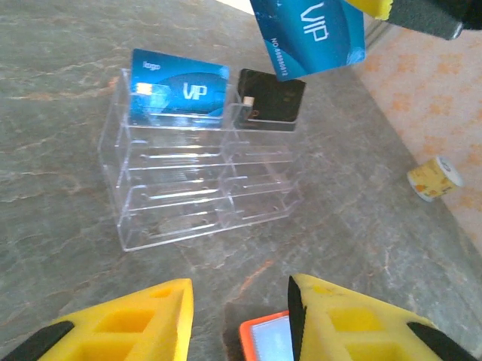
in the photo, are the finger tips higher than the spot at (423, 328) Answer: Yes.
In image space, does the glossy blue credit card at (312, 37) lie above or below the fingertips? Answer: Above.
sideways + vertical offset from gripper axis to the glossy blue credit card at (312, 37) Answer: Right by 38 millimetres, then up by 73 millimetres.
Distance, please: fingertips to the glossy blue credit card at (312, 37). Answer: ~136 millimetres.
